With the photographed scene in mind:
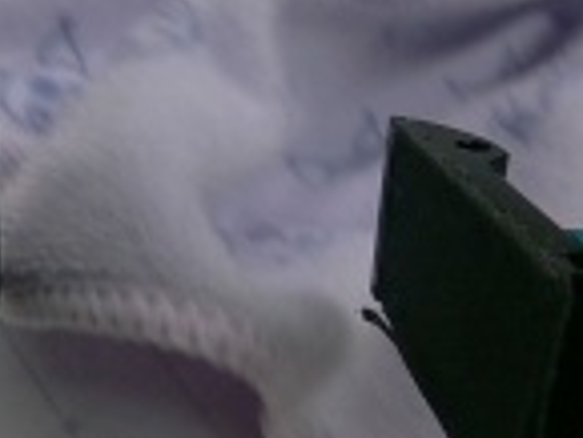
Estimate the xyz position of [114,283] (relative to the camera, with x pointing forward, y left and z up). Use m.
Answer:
(0.096, 0.020, -0.007)

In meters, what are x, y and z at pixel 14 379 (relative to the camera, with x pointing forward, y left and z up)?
(0.129, 0.042, -0.024)

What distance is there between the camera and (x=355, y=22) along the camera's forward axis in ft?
0.52

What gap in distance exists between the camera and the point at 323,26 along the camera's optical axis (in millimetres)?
155

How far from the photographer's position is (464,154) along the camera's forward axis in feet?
0.30

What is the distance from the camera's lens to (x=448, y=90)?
0.17 metres

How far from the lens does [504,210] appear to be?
0.271 ft

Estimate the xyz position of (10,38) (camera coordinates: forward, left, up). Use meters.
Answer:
(0.135, 0.045, 0.029)

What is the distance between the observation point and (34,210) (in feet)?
0.32

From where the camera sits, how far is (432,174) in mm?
91

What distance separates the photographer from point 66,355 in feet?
0.44

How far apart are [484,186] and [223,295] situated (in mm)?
30

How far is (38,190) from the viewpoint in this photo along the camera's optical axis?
0.10 m
